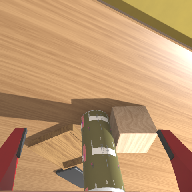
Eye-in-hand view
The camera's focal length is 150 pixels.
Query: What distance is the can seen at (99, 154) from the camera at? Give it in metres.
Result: 0.215 m.
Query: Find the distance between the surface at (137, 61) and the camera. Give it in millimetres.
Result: 226 mm.
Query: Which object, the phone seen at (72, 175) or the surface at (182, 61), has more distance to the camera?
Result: The phone seen at (72, 175).
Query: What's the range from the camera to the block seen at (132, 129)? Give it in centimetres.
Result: 24.6 cm.
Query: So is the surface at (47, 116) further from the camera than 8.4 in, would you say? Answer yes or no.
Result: Yes.
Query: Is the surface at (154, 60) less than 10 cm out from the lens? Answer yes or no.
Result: No.
